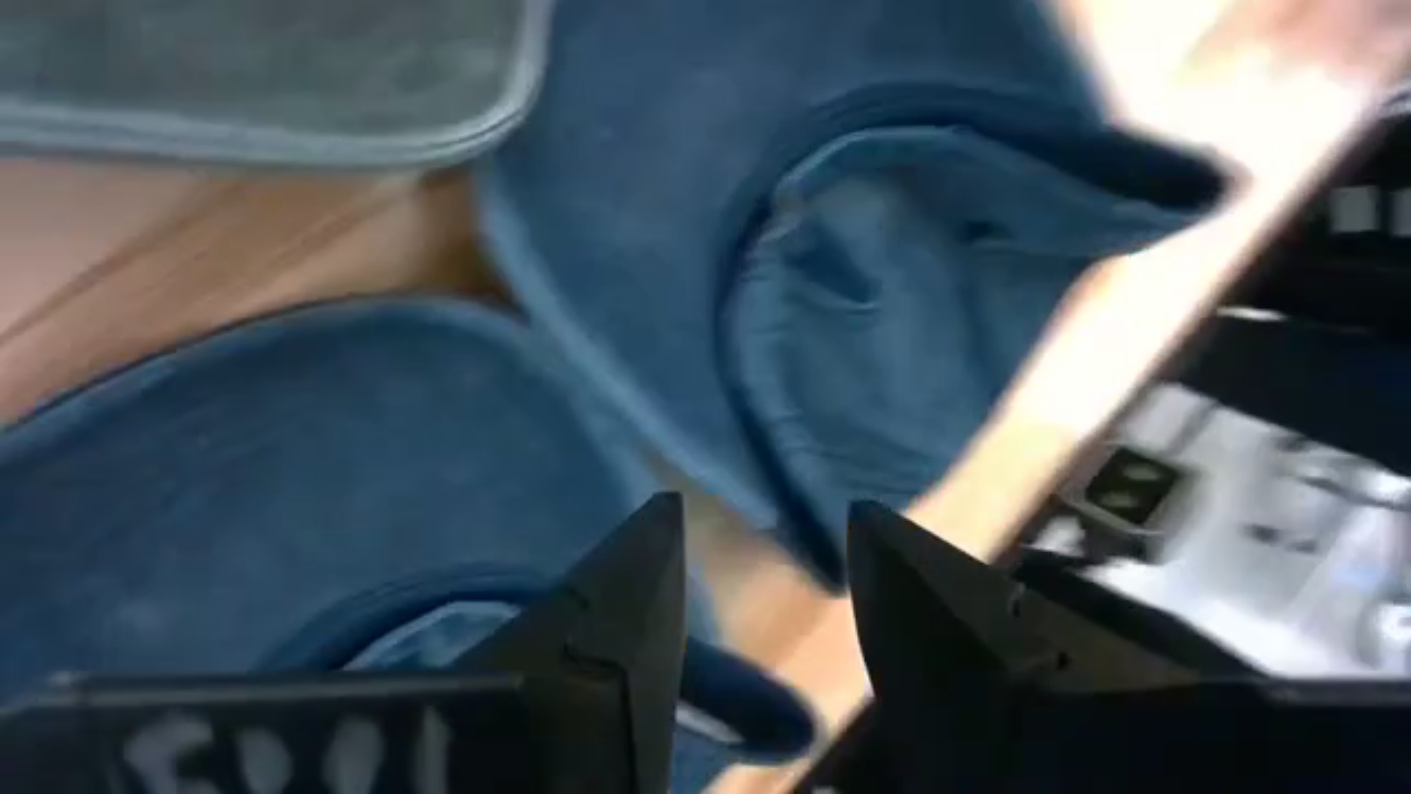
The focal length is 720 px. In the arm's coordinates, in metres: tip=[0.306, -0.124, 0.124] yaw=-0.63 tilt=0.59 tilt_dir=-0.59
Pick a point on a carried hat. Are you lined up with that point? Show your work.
Carried hat: at (345, 473)
Spot straight below the gripper: (522, 365)
Gap right in the image ~ -0.048 m
Gap up in the image ~ -0.024 m
Image right, in the arm's axes = (cos(yaw), sin(yaw)) = (cos(-0.63), sin(-0.63)) = (0.808, -0.589)
Image up, in the arm's axes = (-sin(yaw), cos(yaw)) = (0.589, 0.808)
Move = gap right * image right + gap up * image up = -0.048 * (0.808, -0.589) + (-0.024) * (0.589, 0.808) = (-0.053, 0.009) m
New position = tip + move = (0.306, -0.124) + (-0.053, 0.009) = (0.253, -0.115) m
Length of the move = sqrt((-0.053)**2 + 0.009**2) = 0.054 m
Lined up (within 0.02 m)? 0.054 >= 0.02, so no
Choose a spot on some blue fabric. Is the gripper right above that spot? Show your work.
Blue fabric: at (708, 91)
Spot straight below the gripper: (522, 365)
Gap right in the image ~ 0.059 m
Gap up in the image ~ 0.073 m
Image right, in the arm's axes = (cos(yaw), sin(yaw)) = (cos(-0.63), sin(-0.63)) = (0.808, -0.589)
Image up, in the arm's axes = (-sin(yaw), cos(yaw)) = (0.589, 0.808)
Move = gap right * image right + gap up * image up = 0.059 * (0.808, -0.589) + 0.073 * (0.589, 0.808) = (0.091, 0.024) m
New position = tip + move = (0.306, -0.124) + (0.091, 0.024) = (0.397, -0.100) m
Length of the move = sqrt(0.091**2 + 0.024**2) = 0.094 m
Lined up (within 0.02 m)? 0.094 >= 0.02, so no
